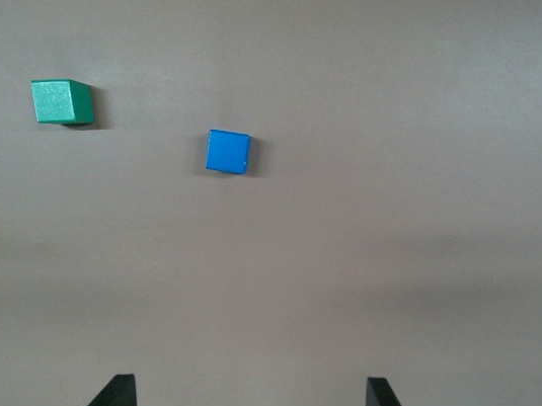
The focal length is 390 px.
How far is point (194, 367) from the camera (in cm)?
62.3
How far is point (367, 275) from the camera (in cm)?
58.5
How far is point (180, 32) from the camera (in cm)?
50.6
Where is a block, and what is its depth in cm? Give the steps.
Position in the image: (61, 100)
Opposite edges: (62, 79), (62, 124)
Size in the image = 124 - 79 = 45 px
Physical size: about 5.2 cm
Depth = focal length * physical size / size in the image = 390 * 5.2 / 45 = 45.1 cm
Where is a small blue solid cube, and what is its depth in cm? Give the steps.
Position in the image: (228, 151)
Opposite edges: (208, 149), (247, 154)
Size in the image = sqrt((247 - 208)^2 + (154 - 149)^2) = 39 px
Physical size: about 5.0 cm
Depth = focal length * physical size / size in the image = 390 * 5.0 / 39 = 50.0 cm
